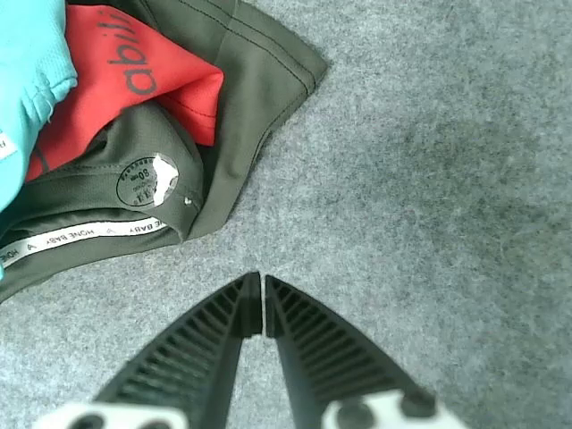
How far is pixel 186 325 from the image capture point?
0.332 feet

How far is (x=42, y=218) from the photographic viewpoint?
202 millimetres

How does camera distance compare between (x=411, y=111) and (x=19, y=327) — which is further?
(x=19, y=327)

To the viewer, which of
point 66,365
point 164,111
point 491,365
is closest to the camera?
point 164,111

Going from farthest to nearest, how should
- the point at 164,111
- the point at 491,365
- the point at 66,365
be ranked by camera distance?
the point at 66,365
the point at 491,365
the point at 164,111

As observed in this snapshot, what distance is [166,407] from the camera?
0.075 meters

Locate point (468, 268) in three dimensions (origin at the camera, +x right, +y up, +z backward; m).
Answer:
(0.100, -0.029, -0.219)

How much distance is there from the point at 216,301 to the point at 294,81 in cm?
13.9

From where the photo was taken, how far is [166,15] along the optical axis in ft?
0.748

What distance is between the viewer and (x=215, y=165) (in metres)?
0.221

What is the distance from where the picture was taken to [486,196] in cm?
21.7

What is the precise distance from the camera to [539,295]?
0.215 meters

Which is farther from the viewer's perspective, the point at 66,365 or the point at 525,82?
the point at 66,365

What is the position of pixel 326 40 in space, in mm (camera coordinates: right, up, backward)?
(23, 97, -224)

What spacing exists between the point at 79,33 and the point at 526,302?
25.4cm

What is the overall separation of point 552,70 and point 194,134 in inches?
7.57

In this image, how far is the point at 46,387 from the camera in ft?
0.800

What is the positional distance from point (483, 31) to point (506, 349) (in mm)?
171

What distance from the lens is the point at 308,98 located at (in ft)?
0.738

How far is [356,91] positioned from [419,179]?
0.059 meters

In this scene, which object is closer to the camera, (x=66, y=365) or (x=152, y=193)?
(x=152, y=193)

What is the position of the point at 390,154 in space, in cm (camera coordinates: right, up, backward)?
(5.8, 3.4, -22.1)

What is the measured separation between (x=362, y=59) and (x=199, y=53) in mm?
90
